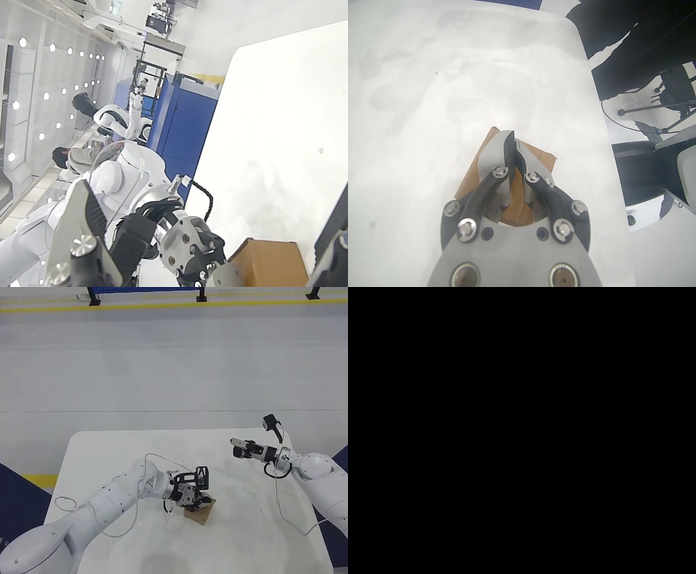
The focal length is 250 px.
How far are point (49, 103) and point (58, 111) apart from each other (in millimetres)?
283

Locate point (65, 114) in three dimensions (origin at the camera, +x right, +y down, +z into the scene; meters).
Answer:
(-2.685, -0.740, 6.647)

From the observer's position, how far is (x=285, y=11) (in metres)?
1.927

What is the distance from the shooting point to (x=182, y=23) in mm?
6246

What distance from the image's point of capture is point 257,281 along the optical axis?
253mm

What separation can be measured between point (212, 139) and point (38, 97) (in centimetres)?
642.3

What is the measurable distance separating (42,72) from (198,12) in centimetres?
386.6

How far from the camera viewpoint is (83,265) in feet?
0.252

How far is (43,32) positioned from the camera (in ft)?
19.631

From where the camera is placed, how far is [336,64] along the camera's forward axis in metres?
0.324

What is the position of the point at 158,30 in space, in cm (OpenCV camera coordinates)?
(-31.7, -281.9, 638.6)

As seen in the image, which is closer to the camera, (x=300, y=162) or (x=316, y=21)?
(x=300, y=162)

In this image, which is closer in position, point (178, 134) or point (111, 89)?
point (178, 134)

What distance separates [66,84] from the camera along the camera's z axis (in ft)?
21.444

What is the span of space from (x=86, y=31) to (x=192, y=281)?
23.977 feet

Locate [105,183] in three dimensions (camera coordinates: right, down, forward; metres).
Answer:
(-0.102, 0.061, 0.391)

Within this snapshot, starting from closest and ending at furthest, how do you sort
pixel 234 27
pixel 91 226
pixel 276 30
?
1. pixel 91 226
2. pixel 276 30
3. pixel 234 27

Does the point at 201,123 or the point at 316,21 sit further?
the point at 316,21

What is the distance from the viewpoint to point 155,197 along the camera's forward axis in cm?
35.1

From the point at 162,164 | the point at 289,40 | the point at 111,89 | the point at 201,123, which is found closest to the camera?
the point at 162,164

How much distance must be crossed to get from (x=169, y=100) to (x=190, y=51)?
446.0cm

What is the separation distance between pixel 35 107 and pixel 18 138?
0.869 meters

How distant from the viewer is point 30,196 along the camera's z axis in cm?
600.7
